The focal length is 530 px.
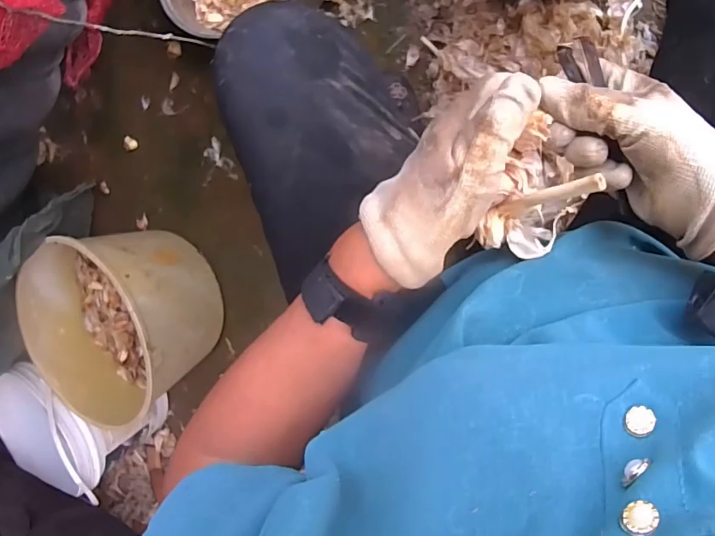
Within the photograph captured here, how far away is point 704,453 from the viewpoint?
169 mm

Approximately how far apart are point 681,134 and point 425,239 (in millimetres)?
151

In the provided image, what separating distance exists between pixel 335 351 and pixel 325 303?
0.110 ft

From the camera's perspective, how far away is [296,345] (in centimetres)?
31.1

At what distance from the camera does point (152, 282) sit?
0.786 m

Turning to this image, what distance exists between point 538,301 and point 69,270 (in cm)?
83.9

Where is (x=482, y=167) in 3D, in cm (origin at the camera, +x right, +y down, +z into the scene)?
(6.5, -5.2, 26.3)

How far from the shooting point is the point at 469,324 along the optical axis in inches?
12.42

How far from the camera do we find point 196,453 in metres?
0.317

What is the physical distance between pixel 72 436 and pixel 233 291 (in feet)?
1.354

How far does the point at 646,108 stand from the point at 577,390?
0.500 ft

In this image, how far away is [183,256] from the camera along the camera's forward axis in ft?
2.978

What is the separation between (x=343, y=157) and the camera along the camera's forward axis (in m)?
0.392

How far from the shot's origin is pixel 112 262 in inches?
28.87

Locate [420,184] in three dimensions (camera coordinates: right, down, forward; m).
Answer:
(0.034, -0.045, 0.278)

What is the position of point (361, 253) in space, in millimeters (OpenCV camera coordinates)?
(2, -8, 299)

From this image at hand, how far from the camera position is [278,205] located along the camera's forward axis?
16.08 inches
